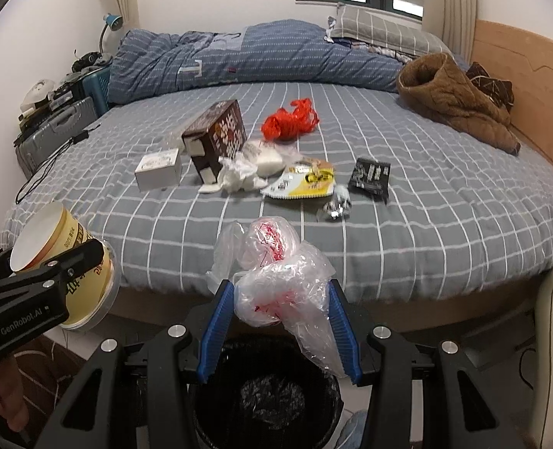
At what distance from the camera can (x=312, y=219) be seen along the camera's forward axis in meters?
0.280

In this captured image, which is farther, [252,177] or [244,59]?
[244,59]

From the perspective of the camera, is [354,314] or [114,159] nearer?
[354,314]

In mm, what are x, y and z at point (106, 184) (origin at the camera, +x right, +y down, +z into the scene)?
(-331, -79, 372)

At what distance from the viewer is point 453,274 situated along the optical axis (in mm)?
244

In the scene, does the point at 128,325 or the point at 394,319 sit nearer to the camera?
the point at 394,319

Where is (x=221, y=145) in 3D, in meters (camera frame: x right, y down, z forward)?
(-0.082, -0.117, 0.332)

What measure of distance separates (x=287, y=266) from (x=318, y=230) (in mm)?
169

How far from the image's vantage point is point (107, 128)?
0.676 m

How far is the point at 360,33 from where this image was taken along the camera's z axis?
770 mm

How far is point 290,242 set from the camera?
123 millimetres

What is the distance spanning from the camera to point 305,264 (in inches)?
4.34

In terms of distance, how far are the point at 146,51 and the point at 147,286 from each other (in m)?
1.135

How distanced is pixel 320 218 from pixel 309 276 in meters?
0.181

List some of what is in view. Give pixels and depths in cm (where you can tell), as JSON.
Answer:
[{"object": "black-lined bin", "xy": [268, 401], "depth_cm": 49.1}, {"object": "crumpled clear plastic bag", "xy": [279, 285]}]

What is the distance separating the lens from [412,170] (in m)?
0.372

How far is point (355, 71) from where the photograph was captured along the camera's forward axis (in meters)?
0.818

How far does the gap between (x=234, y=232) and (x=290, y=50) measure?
99.3 centimetres
